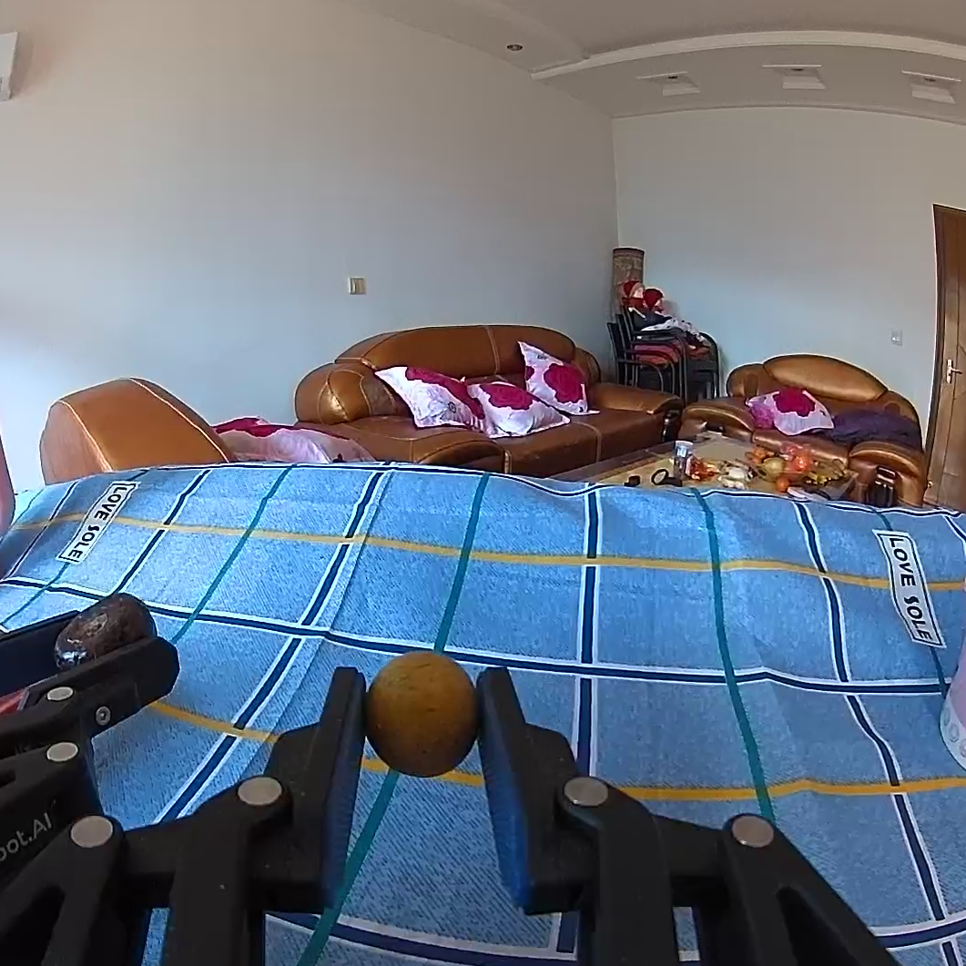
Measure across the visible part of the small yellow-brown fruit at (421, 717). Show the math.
Physical size ≈ 2.6 cm
Edges: (421, 652), (421, 776)
Size in the image = 776 - 652 = 124 px
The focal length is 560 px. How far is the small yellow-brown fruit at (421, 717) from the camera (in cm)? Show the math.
Depth = focal length * physical size / size in the image = 560 * 2.6 / 124 = 11.7 cm
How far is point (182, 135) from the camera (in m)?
1.844
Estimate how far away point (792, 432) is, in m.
2.515
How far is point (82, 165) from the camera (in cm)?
162.5
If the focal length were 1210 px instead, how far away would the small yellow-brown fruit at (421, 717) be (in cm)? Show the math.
Depth = focal length * physical size / size in the image = 1210 * 2.6 / 124 = 25.4 cm
